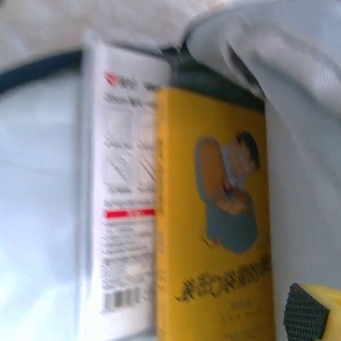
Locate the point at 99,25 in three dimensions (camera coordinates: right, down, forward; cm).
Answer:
(-6.5, -13.4, 33.3)

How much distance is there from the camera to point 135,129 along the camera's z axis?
28.6 centimetres

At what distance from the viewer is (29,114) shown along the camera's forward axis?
255 mm

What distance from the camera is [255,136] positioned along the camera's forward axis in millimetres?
351

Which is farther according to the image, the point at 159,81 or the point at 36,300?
the point at 159,81

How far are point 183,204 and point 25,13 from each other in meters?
0.198

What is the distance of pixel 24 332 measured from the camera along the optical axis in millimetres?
231

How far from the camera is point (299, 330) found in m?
0.092

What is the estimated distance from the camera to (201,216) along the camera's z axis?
296 millimetres

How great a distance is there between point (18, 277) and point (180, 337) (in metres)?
0.123

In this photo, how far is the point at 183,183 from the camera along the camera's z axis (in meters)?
0.289

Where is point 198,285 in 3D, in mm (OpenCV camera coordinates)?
(21, 87, 285)

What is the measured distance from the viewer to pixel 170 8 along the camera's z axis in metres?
0.401

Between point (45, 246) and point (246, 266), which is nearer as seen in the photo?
point (45, 246)

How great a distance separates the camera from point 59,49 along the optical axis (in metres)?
0.301

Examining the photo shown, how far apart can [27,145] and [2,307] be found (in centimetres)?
10.8

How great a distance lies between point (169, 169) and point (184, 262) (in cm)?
7.1

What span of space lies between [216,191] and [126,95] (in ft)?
0.355

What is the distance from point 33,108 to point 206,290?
0.190 metres

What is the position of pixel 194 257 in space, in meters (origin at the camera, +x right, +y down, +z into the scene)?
(0.018, 0.066, 0.286)
